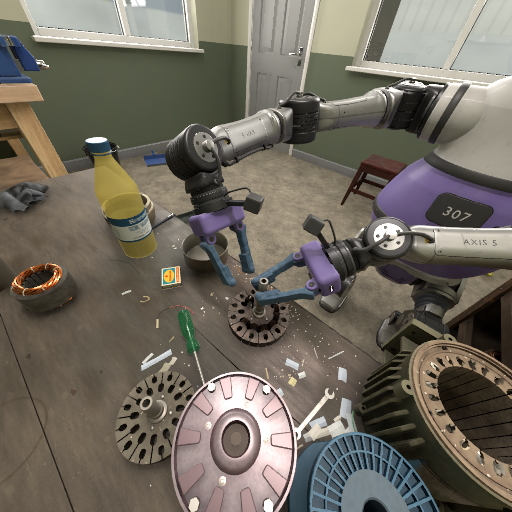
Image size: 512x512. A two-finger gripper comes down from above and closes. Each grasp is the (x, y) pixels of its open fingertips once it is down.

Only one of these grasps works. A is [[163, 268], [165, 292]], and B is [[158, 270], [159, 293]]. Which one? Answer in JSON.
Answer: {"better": "A", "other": "slips"}

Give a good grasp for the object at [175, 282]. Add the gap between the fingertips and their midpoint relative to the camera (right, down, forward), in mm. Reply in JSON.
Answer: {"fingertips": [[173, 294], [174, 264]], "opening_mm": 88, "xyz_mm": [-188, 52, 480]}

